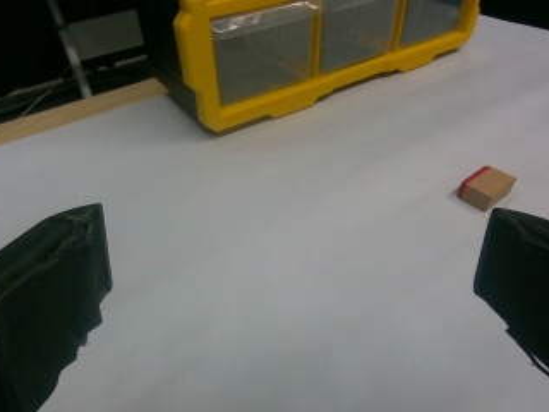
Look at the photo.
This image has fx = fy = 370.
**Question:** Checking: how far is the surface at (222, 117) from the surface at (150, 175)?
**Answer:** 8.7 cm

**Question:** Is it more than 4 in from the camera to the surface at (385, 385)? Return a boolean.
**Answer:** true

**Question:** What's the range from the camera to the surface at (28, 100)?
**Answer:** 162.0 cm

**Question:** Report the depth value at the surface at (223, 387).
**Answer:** 19.5 cm

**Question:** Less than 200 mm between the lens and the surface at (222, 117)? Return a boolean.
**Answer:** false

